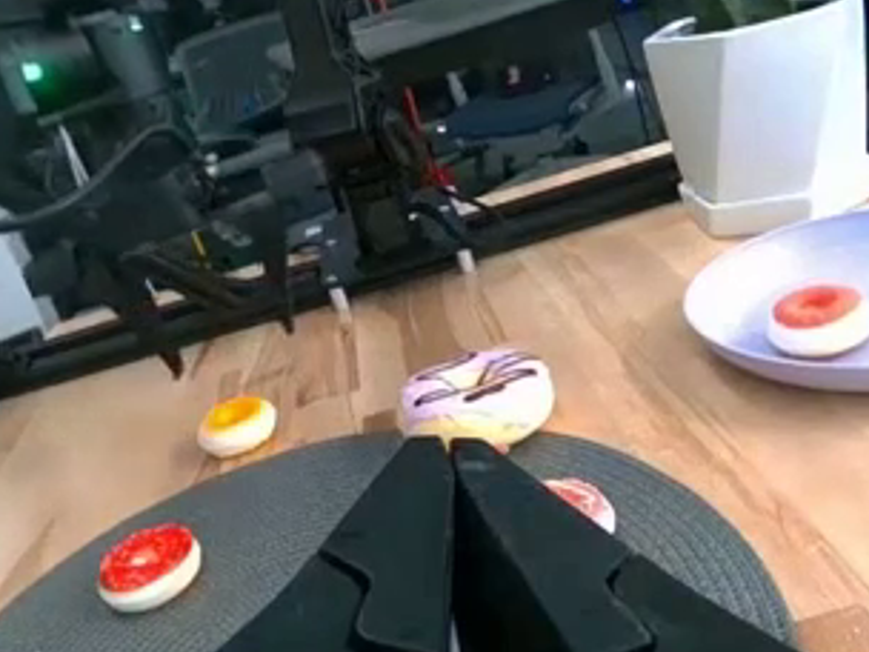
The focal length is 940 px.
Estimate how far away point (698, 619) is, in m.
0.064
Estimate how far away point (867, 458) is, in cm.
38.2
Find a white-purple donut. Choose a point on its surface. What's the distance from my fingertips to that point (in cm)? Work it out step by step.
Where the fingertips would meet: pixel (458, 474), depth ~ 10.9 cm
White-purple donut: pixel (475, 398), depth ~ 47.2 cm
Ahead = object depth - fingertip depth = 47.2 - 10.9 = 36.3 cm
Right of the fingertips ~ 4.4 cm
Down from the fingertips ~ 2.3 cm
Straight-line distance = sqrt(ahead**2 + right**2 + down**2) = sqrt(36.3**2 + 4.4**2 + 2.3**2) = 36.6 cm
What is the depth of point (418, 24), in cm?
131.0
